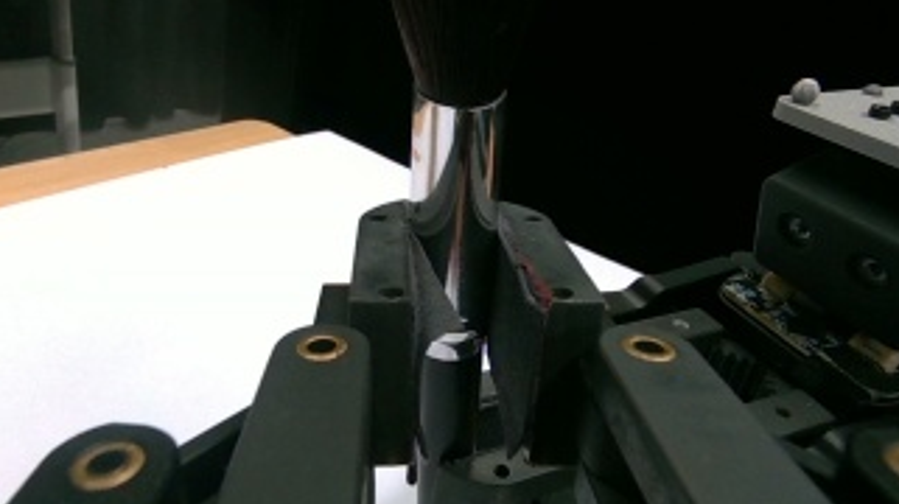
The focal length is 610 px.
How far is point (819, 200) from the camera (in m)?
0.15
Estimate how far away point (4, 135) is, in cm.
195.1
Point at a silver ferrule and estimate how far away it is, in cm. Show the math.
Location: (457, 133)
Edges: (415, 205), (493, 210)
Size in pixels = √((493 - 415)² + (210 - 205)²) = 78 px
Actual size ≈ 1.2 cm
Distance = focal length × actual size / size in pixels = 610 × 1.2 / 78 = 9.4 cm
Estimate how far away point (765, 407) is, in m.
0.14
